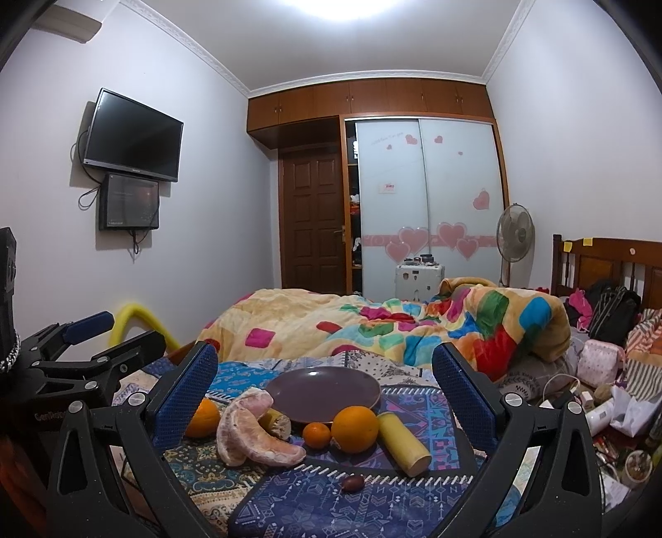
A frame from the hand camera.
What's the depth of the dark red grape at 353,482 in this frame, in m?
0.201 metres
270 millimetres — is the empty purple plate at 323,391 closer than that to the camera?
no
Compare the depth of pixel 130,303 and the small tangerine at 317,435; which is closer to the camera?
the small tangerine at 317,435
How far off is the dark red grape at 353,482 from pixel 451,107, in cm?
273.5 centimetres
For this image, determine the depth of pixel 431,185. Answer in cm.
205.0 centimetres
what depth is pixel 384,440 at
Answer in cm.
26.8 centimetres
